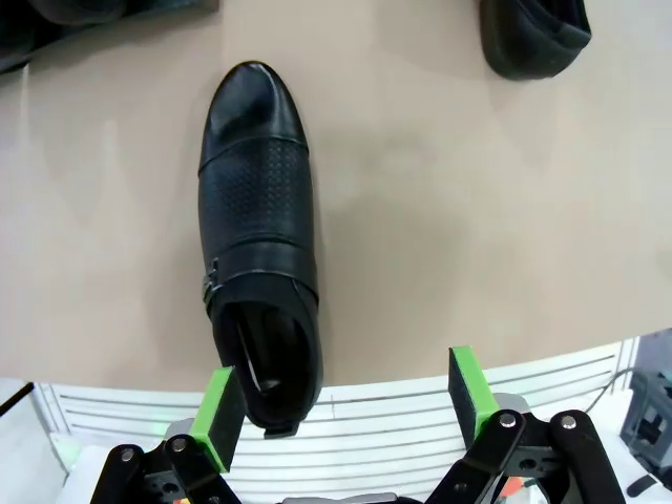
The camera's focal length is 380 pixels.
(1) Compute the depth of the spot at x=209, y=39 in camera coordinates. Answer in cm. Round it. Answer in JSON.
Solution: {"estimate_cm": 27}
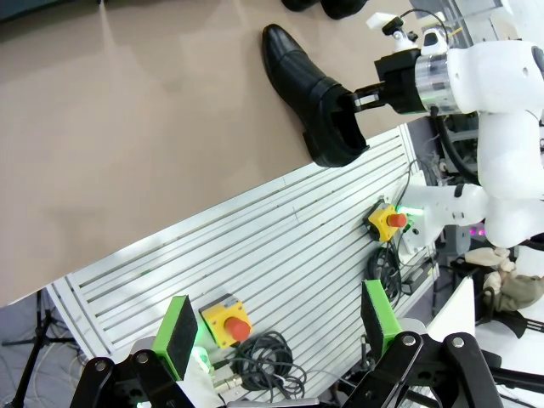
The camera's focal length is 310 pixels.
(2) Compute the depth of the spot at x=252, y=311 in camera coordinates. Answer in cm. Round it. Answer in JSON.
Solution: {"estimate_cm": 64}
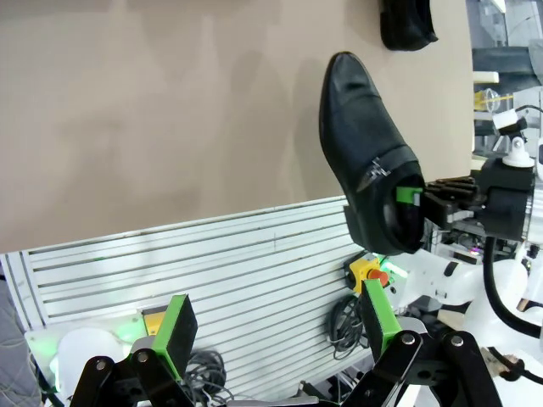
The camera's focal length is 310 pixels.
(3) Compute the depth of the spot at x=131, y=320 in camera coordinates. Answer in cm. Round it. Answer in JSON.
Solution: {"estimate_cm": 50}
